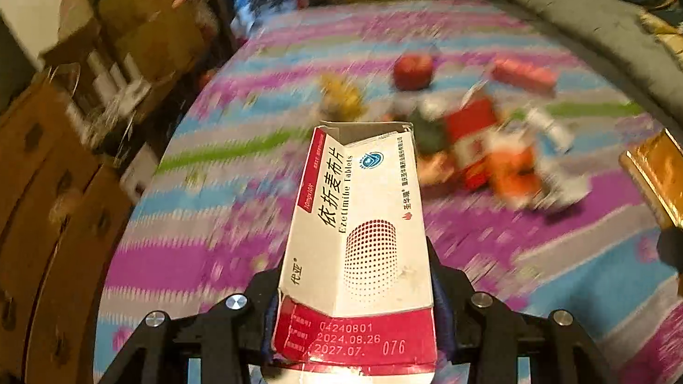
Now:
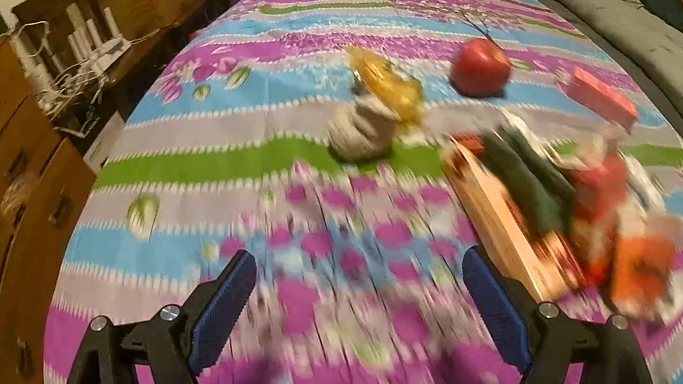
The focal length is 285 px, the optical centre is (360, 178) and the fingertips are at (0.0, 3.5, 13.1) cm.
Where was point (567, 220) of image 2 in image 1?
[447, 145]
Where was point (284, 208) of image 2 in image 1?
[283, 162]
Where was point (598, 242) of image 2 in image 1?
[467, 154]
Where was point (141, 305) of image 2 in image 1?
[193, 227]
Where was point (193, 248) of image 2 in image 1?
[230, 189]
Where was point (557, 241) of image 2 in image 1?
[438, 157]
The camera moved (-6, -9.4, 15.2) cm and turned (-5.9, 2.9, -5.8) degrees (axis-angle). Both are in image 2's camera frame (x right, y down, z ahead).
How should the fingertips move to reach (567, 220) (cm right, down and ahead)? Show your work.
In image 1: (447, 145)
Lens distortion: too large to triangulate
Estimated depth ≈ 16.5 cm
Right of the camera ≈ 15.1 cm
Down from the camera ≈ 3.1 cm
From the fingertips = (right, down, depth) − fingertips = (15.1, 3.1, 16.5) − (0.0, 3.5, 13.1) = (15.1, -0.4, 3.4) cm
Between the fingers? no
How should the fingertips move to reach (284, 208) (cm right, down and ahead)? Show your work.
In image 1: (283, 162)
Lens distortion: small
Without the rotation = (283, 162) rotated by (5.9, -2.9, 5.8) degrees = (270, 123)
Parallax in y = 123 − 208 = -85 px
Pixels from centre = 123 − 178 = -55 px
Depth = (focal length × move down − pixels from centre × move ahead) ÷ parallax = (285 × (-9.4) − (-55) × 15.2) ÷ (-85) = (-2679 − (-836)) ÷ (-85) = -1843 ÷ (-85) = 21.7 cm
Right of the camera = (x − centre x) × depth ÷ focal length = (284 − 360) × 21.7 ÷ 285 = -5.8 cm
Down from the camera = (y − centre y) × depth ÷ focal length = (208 − 178) × 21.7 ÷ 285 = 2.3 cm
From the fingertips = (right, down, depth) − fingertips = (-5.8, 2.3, 21.7) − (0.0, 3.5, 13.1) = (-5.8, -1.2, 8.6) cm
Between the fingers? no
